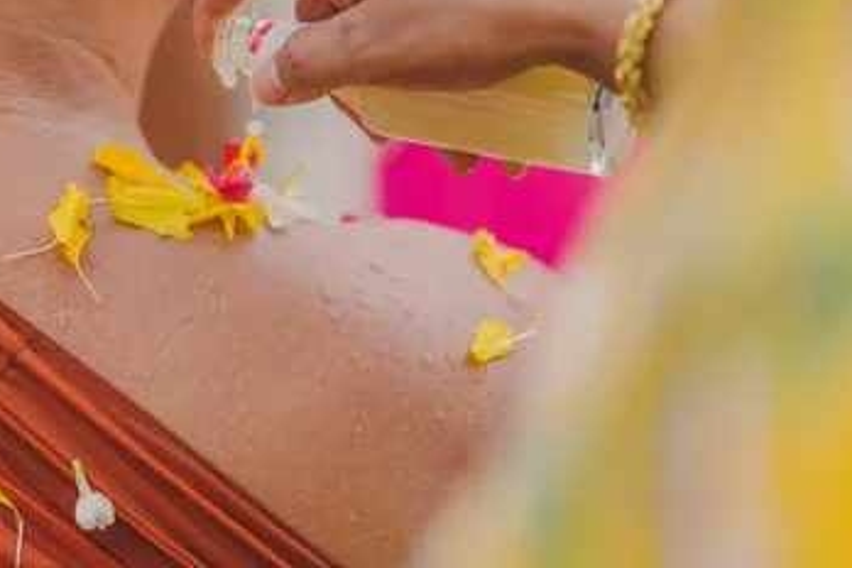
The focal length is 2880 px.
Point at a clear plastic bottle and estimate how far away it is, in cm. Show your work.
Location: (468, 121)
Opposite edges: (214, 52), (630, 145)
Apparent size = √((630 − 214)² + (145 − 52)²) = 426 px
Real size ≈ 15.4 cm
Depth = focal length × real size ÷ apparent size = 2880 × 15.4 ÷ 426 = 104.1 cm
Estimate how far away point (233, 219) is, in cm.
115.5
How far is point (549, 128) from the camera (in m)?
1.035
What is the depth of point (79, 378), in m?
1.100
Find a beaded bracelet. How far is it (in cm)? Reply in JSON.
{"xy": [645, 33], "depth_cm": 86.1}
